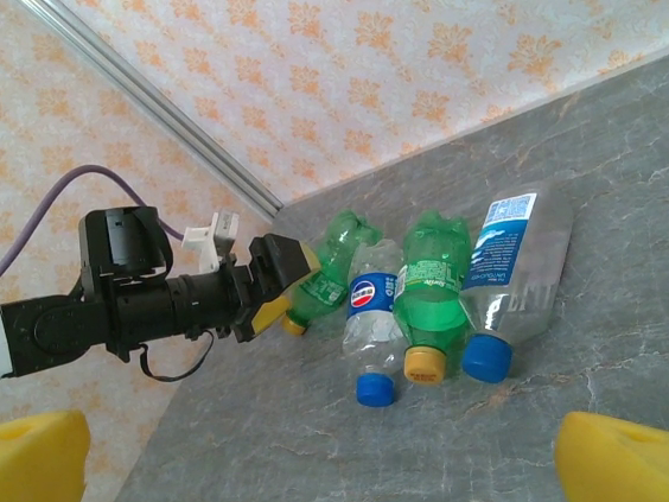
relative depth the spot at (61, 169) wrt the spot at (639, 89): 11.6 inches
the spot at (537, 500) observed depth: 10.6 inches
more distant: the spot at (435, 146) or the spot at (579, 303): The spot at (435, 146)
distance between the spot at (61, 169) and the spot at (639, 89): 30.2 inches
